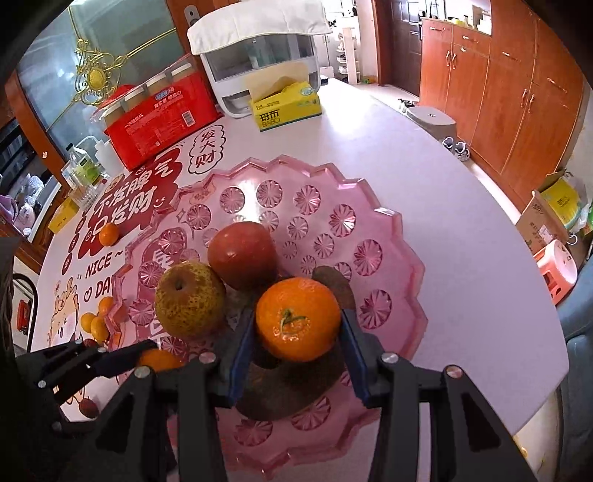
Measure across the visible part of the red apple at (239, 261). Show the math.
Physical size ≈ 5.5 cm
Edges: (220, 278), (271, 236)
Apparent size = √((271 − 220)² + (278 − 236)²) = 66 px
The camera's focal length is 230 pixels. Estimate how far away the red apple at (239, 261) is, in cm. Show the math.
Distance from the camera = focal length × physical size / apparent size = 230 × 5.5 / 66 = 19.2 cm
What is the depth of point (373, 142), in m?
0.327
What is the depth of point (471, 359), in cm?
14.9
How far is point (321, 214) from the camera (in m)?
0.213
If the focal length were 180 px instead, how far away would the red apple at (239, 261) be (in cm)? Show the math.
Distance from the camera = focal length × physical size / apparent size = 180 × 5.5 / 66 = 15.0 cm
